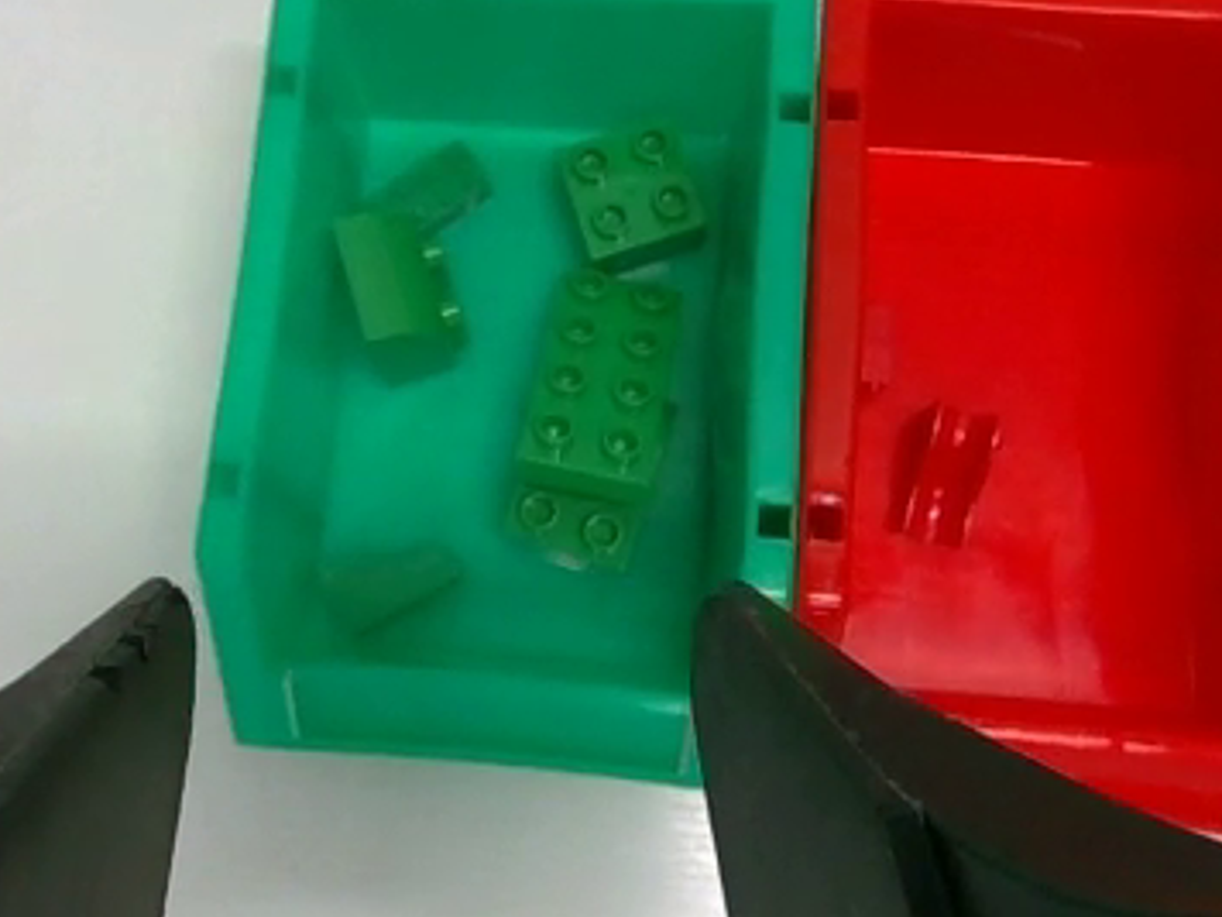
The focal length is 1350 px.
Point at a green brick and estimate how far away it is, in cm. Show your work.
Pixel: (636, 204)
Edges: (612, 135), (654, 259)
Apparent size = √((654 − 612)² + (259 − 135)²) = 131 px
True size ≈ 3.4 cm
Depth = focal length × true size ÷ apparent size = 1350 × 3.4 ÷ 131 = 35.0 cm
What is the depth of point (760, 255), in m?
0.28
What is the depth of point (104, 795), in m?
0.11
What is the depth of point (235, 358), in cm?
28.6
